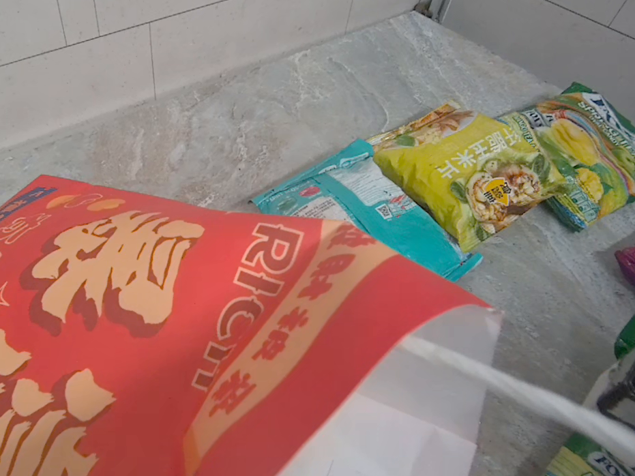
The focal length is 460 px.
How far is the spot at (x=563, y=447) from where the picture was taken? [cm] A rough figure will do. 34 cm
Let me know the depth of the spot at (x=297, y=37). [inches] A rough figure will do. 25 in
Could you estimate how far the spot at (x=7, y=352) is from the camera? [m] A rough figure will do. 0.13 m
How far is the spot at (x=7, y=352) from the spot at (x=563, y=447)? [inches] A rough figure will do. 13 in
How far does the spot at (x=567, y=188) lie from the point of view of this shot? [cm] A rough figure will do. 51 cm
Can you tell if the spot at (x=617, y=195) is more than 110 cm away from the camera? no
